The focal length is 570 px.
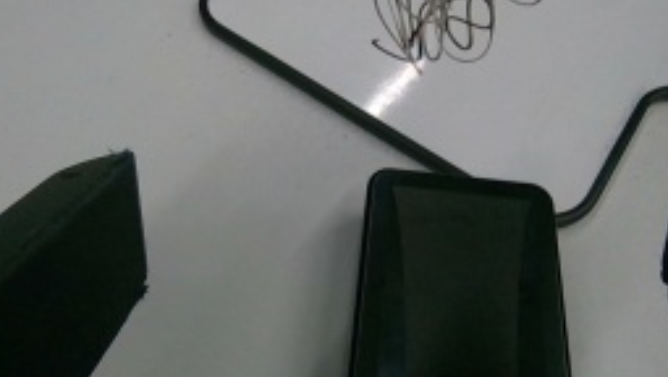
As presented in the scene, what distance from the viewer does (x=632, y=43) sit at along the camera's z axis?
0.208 meters

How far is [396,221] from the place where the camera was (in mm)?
146

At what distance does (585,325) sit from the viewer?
0.528ft

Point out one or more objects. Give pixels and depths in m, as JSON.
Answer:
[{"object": "black eraser block", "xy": [462, 315], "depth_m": 0.134}]

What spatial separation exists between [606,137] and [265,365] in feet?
0.429

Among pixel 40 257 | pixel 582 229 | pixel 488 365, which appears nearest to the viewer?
pixel 40 257

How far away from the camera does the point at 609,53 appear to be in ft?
0.675

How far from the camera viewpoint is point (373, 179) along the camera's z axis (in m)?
0.153

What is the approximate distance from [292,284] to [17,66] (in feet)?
0.429

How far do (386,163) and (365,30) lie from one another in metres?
0.058

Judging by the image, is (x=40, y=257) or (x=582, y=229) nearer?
(x=40, y=257)

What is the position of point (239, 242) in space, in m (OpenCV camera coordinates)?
(-0.028, 0.016, 0.174)

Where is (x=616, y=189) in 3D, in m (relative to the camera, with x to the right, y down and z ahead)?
(0.092, 0.000, 0.181)

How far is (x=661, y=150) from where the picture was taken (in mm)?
188

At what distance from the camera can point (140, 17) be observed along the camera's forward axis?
21.9 cm

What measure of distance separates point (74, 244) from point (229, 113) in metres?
0.126

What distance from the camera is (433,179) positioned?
152 millimetres

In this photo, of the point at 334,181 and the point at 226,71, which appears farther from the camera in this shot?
the point at 226,71
